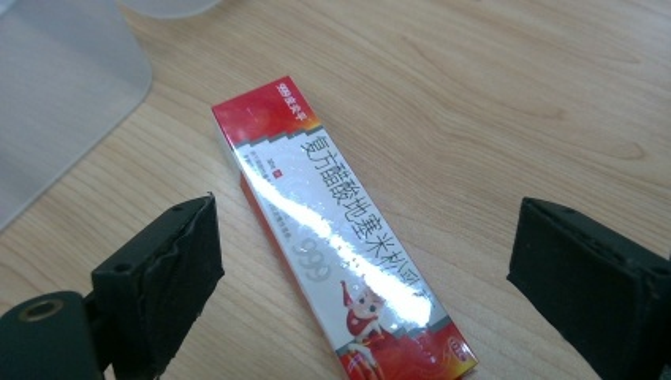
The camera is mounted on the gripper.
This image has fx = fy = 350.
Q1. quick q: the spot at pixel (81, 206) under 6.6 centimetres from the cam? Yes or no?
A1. no

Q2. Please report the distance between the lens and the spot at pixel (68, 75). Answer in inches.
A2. about 6.0 inches

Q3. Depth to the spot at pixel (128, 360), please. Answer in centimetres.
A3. about 6.2 centimetres

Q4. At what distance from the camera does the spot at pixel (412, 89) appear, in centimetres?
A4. about 18.8 centimetres

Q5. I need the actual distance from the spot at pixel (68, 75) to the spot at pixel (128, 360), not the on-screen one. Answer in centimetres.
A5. about 14.6 centimetres

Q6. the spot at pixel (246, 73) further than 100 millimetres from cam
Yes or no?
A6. yes

